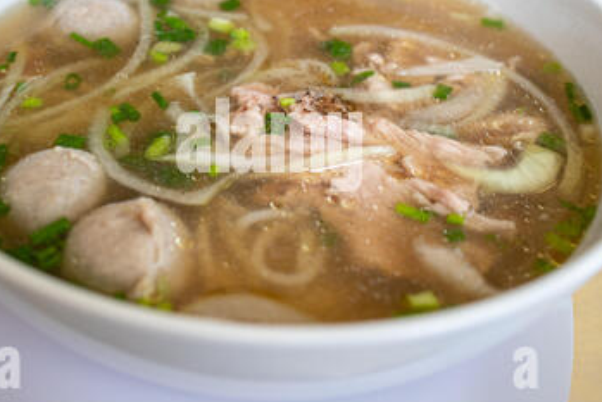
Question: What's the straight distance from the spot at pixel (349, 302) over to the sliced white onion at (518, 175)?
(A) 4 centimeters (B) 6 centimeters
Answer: (B) 6 centimeters

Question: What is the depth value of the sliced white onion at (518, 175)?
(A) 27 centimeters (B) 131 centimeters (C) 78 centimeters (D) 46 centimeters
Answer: (A) 27 centimeters

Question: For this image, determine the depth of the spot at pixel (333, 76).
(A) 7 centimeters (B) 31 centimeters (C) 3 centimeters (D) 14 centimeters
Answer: (B) 31 centimeters

